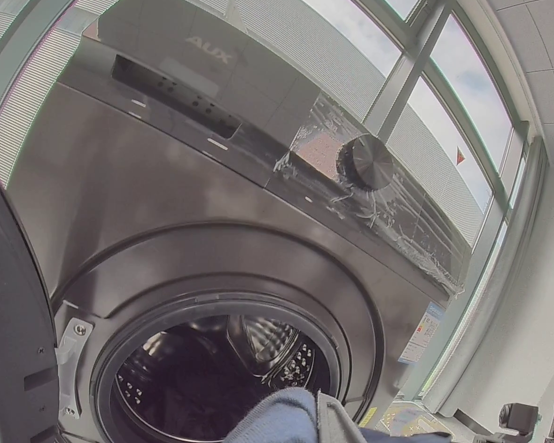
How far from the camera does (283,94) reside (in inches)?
8.58

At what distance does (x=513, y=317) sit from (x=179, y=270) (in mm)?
2522

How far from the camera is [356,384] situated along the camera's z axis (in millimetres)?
297

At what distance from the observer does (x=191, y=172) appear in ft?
0.664

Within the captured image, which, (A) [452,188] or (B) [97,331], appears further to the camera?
(A) [452,188]

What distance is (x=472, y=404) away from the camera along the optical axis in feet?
4.323

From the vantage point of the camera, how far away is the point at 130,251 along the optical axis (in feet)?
0.639

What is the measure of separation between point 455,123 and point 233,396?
1.919 m

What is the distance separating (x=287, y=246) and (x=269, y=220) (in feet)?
0.108

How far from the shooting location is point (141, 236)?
196 mm

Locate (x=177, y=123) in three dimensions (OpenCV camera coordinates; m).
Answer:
(-0.082, -0.082, 0.194)

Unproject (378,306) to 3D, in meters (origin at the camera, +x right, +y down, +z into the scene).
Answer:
(0.131, 0.106, 0.283)

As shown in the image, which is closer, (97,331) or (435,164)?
(97,331)

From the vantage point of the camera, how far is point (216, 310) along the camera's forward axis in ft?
0.718

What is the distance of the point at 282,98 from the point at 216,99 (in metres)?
0.060

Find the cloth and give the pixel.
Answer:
(268,437)

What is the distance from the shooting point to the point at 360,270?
0.870 ft

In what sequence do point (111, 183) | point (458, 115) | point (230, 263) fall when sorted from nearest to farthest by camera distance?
point (111, 183), point (230, 263), point (458, 115)
